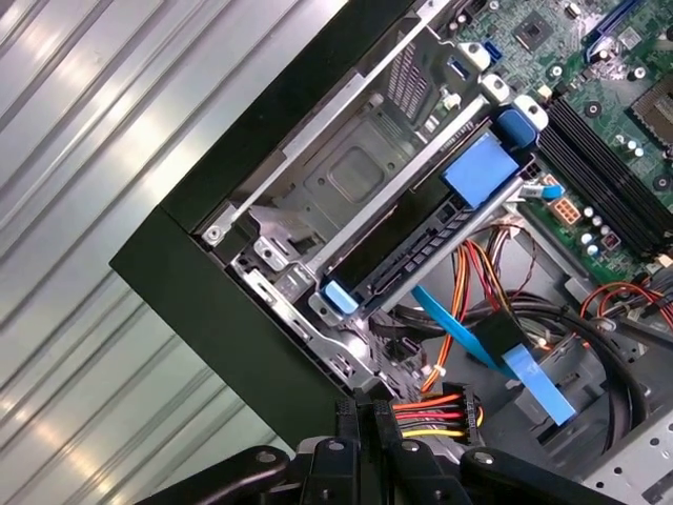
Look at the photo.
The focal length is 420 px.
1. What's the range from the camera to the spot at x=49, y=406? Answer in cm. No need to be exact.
about 38 cm
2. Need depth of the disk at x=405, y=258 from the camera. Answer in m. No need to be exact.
about 0.19 m
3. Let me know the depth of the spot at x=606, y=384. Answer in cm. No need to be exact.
about 33 cm
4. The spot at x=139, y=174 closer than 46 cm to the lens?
yep
